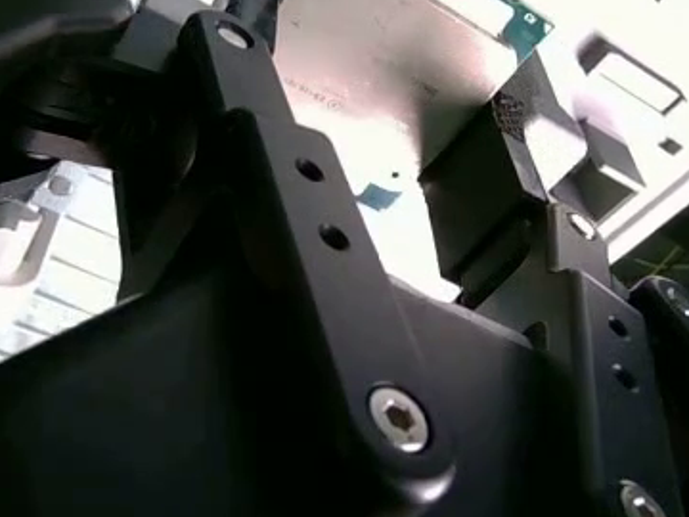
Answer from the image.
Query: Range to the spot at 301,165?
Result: 9.3 cm
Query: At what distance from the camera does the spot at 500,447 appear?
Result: 8.6 cm
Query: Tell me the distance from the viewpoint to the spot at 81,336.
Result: 6.9 cm
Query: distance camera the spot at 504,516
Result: 7.9 cm
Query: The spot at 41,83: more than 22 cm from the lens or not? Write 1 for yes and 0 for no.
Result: 0
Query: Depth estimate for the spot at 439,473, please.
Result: 6.8 cm
